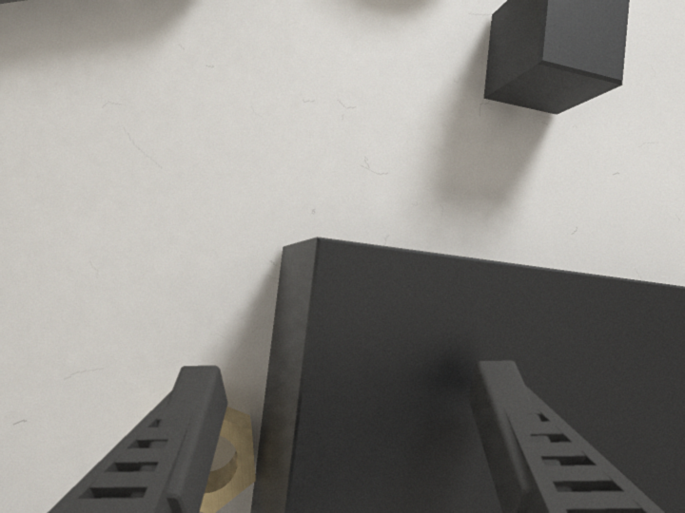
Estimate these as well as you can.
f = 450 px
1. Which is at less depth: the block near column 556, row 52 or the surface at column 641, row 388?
The surface at column 641, row 388 is the nearer one.
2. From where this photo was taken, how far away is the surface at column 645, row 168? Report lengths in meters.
It's 0.229 m away.
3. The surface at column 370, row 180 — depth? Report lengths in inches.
Close to 7.6 in.
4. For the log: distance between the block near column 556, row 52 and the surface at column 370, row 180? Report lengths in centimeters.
The distance is about 8.5 cm.
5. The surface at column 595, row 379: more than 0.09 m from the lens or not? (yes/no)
Yes.
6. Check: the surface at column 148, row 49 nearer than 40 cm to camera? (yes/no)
Yes.
